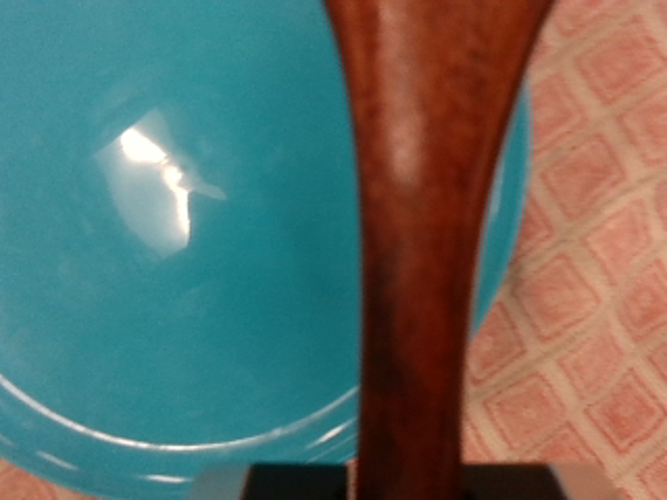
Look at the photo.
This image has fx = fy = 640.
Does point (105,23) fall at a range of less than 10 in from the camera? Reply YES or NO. YES
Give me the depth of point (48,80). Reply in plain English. Looks like 6.6 in.
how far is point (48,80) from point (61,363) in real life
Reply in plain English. roughly 3.0 in
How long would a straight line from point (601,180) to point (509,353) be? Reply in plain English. Around 2.0 in.
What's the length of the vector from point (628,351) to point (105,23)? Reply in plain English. ~6.4 in
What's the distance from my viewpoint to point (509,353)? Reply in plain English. That's 6.7 in.
